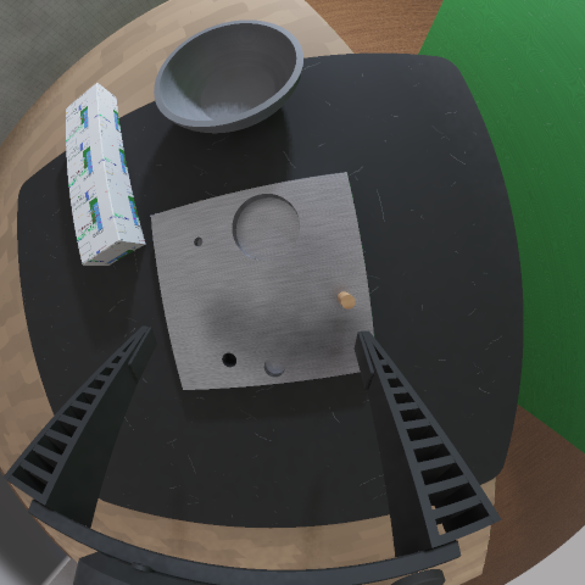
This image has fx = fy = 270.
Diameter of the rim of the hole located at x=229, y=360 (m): 0.01
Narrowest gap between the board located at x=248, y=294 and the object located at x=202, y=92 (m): 0.04
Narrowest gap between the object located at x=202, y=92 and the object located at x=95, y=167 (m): 0.06
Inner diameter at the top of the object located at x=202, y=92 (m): 0.10
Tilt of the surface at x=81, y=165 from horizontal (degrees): 0
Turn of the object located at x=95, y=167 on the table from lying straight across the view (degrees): 69
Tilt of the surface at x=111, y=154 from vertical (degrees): 0
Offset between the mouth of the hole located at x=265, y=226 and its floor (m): 0.01
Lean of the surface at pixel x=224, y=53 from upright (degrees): 35
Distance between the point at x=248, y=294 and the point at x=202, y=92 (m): 0.17
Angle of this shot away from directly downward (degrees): 6
